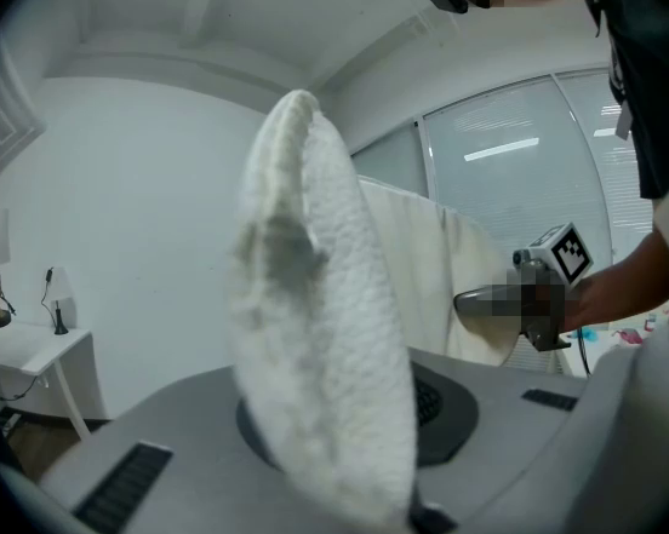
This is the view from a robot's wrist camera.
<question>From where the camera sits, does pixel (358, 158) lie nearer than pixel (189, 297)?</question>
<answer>Nope.</answer>
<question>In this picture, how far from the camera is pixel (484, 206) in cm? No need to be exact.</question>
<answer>~91cm.</answer>
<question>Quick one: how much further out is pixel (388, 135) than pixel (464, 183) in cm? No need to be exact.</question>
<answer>~44cm.</answer>
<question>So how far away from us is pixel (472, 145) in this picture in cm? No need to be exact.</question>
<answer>~90cm.</answer>
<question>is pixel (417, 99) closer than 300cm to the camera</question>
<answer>Yep.</answer>
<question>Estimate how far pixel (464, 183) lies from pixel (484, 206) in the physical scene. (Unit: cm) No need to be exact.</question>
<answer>~21cm.</answer>
